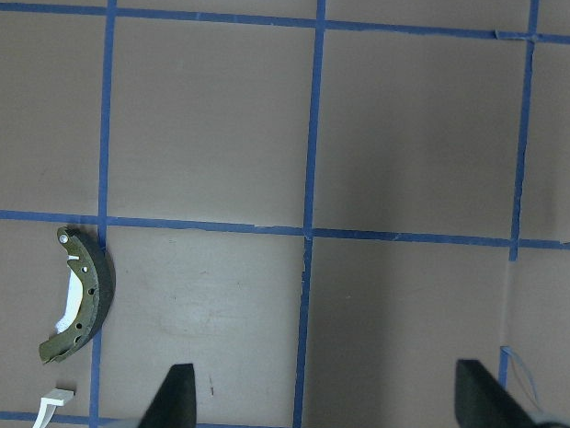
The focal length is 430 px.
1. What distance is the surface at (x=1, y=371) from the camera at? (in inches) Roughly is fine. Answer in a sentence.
The camera is 20 inches from the surface at (x=1, y=371).
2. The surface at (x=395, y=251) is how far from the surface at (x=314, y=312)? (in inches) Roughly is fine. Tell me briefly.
Approximately 5 inches.
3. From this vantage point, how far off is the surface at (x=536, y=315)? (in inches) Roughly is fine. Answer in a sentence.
That's 20 inches.
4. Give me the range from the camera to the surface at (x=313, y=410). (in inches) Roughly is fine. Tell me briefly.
Around 20 inches.
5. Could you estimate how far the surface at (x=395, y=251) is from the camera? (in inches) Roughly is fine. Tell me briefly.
Around 20 inches.
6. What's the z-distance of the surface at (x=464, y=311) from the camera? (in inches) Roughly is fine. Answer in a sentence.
That's 20 inches.
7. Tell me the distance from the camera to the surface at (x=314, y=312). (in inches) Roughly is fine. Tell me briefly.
20 inches or so.
